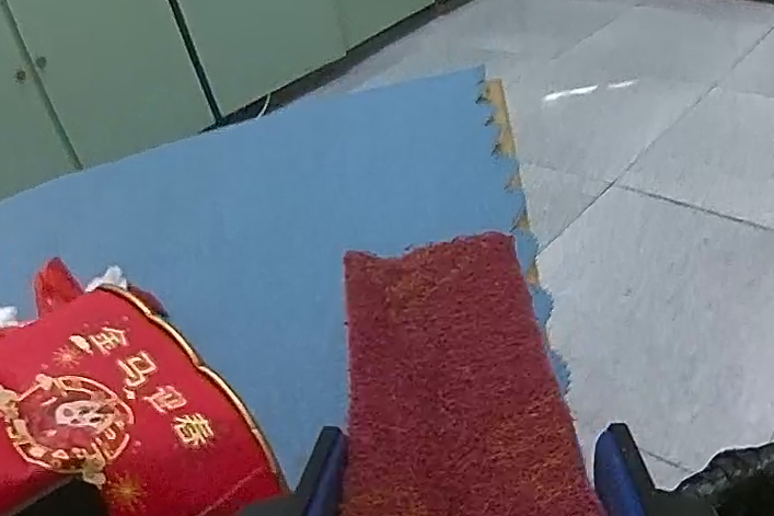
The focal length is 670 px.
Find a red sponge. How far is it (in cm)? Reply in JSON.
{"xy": [463, 473], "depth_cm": 11.1}
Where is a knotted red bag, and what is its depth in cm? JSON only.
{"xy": [99, 390], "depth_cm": 15.3}
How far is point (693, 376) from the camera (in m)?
0.852
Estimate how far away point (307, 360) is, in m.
0.266
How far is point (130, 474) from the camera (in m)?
0.141
